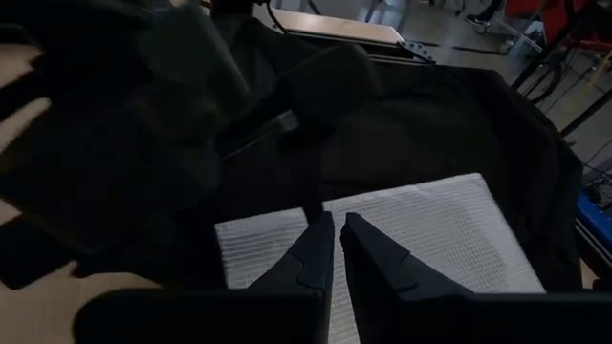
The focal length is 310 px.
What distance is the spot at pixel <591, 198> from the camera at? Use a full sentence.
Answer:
The z-distance from the camera to the spot at pixel <591, 198> is 208.0 centimetres.
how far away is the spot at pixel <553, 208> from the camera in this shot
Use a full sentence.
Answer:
Seen from the camera, the spot at pixel <553, 208> lies at a depth of 27.4 centimetres.
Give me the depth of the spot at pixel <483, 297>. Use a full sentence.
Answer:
The estimated depth of the spot at pixel <483, 297> from the camera is 3.5 centimetres.
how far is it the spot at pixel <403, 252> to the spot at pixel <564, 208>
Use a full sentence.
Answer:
The distance of the spot at pixel <403, 252> from the spot at pixel <564, 208> is about 29.0 centimetres.
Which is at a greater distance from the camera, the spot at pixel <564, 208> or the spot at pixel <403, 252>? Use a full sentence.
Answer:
Of the spot at pixel <564, 208> and the spot at pixel <403, 252>, the camera is farther from the spot at pixel <564, 208>.
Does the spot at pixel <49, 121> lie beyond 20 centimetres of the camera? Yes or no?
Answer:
No
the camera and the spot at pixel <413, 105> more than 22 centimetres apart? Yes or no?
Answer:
Yes
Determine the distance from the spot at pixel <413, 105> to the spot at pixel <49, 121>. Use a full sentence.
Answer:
The spot at pixel <413, 105> and the spot at pixel <49, 121> are 36.2 centimetres apart.
